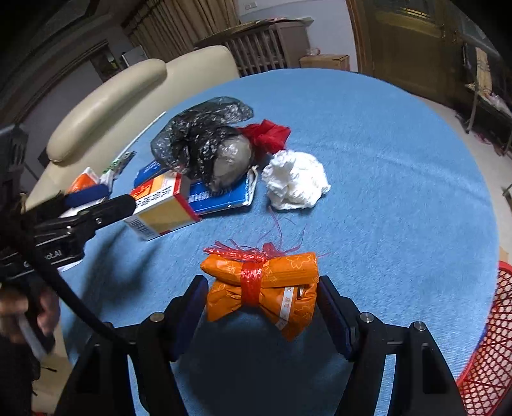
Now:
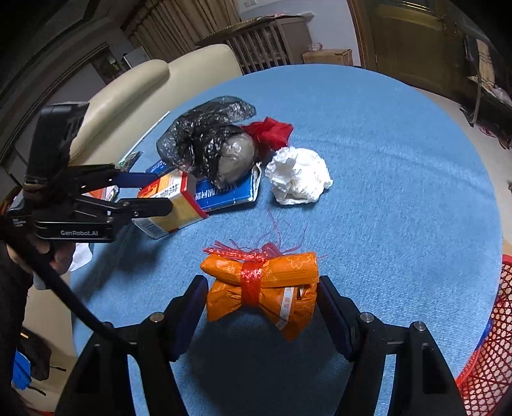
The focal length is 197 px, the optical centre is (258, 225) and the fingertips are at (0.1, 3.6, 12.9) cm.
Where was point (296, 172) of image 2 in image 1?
[293, 176]
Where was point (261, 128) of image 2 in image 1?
[258, 131]
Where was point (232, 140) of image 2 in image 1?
[228, 142]
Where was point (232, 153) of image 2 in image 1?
[228, 155]
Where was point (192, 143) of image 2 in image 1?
[187, 144]
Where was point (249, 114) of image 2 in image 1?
[246, 115]
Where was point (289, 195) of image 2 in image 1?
[285, 199]
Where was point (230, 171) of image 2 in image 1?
[225, 174]
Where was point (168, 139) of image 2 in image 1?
[162, 139]
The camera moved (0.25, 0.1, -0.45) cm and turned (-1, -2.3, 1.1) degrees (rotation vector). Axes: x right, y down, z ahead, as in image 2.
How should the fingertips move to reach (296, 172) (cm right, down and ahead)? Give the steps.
Match in image 1: (293, 176)
Lens distortion: small
Corrected for the turn = (293, 176) rotated by (1, 2.3, -1.1) degrees = (300, 171)
Parallax in x = 300 − 296 = 4 px, too small to triangulate
Estimated depth ≈ 15.1 cm
Right of the camera ≈ 3.0 cm
Down from the camera ≈ -4.2 cm
From the fingertips = (right, down, depth) − fingertips = (3.0, -4.2, 15.1) − (0.1, 3.6, 12.9) = (2.9, -7.8, 2.2) cm
Between the fingers? no
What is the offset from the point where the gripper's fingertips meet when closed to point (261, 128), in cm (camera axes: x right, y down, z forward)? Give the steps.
Match in image 1: (258, 131)
Lens distortion: small
Corrected for the turn = (258, 131) rotated by (1, 2.3, -1.1) degrees = (264, 127)
Parallax in x = 264 − 261 = 3 px, too small to triangulate
Estimated depth ≈ 17.5 cm
Right of the camera ≈ 0.3 cm
Down from the camera ≈ -9.4 cm
From the fingertips = (right, down, depth) − fingertips = (0.3, -9.4, 17.5) − (0.1, 3.6, 12.9) = (0.2, -13.0, 4.6) cm
Between the fingers? no
